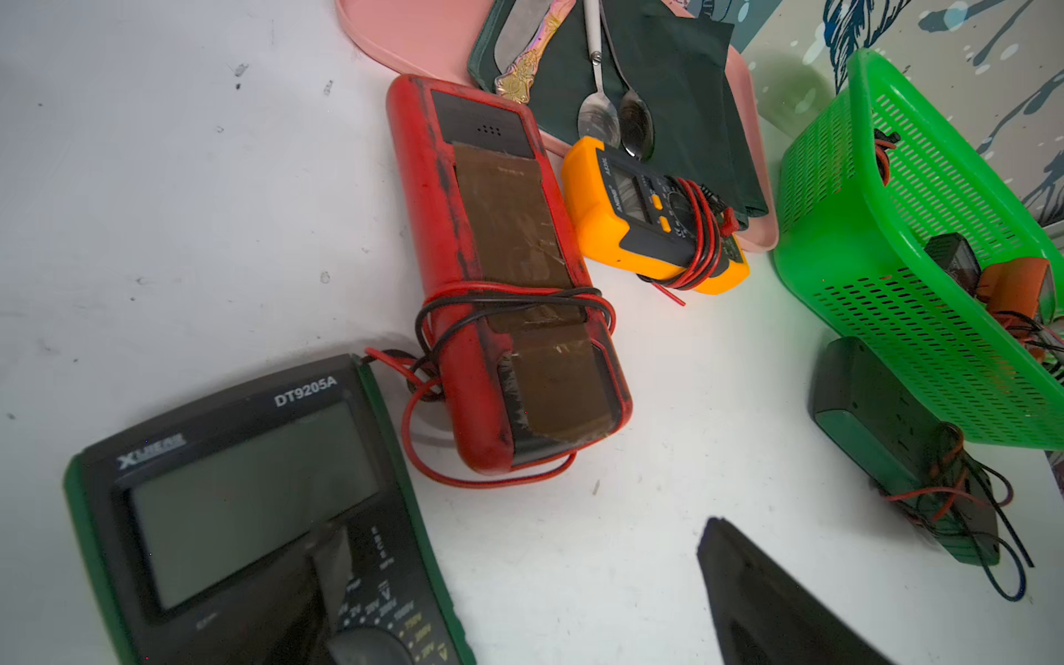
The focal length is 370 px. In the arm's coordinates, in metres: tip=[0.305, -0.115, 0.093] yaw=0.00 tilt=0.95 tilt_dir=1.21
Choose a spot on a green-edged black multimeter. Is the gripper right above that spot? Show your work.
Green-edged black multimeter: at (242, 506)
Where the gripper would land: (445, 517)
Error right in the image ≈ -0.071 m
Error up in the image ≈ 0.006 m
Image right, in the arm's axes = (cos(yaw), sin(yaw)) = (cos(0.00), sin(0.00)) = (1.000, 0.000)
Image up, in the arm's axes = (-sin(yaw), cos(yaw)) = (0.000, 1.000)
Move = error right × image right + error up × image up = -0.071 × (1.000, 0.000) + 0.006 × (0.000, 1.000) = (-0.071, 0.006) m
Target = tip + move = (0.305, -0.115) + (-0.071, 0.006) = (0.234, -0.109) m
Distance to move = √((-0.071)² + 0.006²) = 0.071 m
Lined up (within 0.02 m)? 0.071 ≥ 0.02, so no
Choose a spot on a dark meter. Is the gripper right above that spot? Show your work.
Dark meter: at (898, 438)
Where the gripper would land: (445, 517)
Error right in the image ≈ 0.334 m
Error up in the image ≈ 0.043 m
Image right, in the arm's axes = (cos(yaw), sin(yaw)) = (cos(0.00), sin(0.00)) = (1.000, 0.000)
Image up, in the arm's axes = (-sin(yaw), cos(yaw)) = (0.000, 1.000)
Move = error right × image right + error up × image up = 0.334 × (1.000, 0.000) + 0.043 × (0.000, 1.000) = (0.334, 0.043) m
Target = tip + move = (0.305, -0.115) + (0.334, 0.043) = (0.639, -0.072) m
Distance to move = √(0.334² + 0.043²) = 0.337 m
Lined up (within 0.02 m)? 0.337 ≥ 0.02, so no
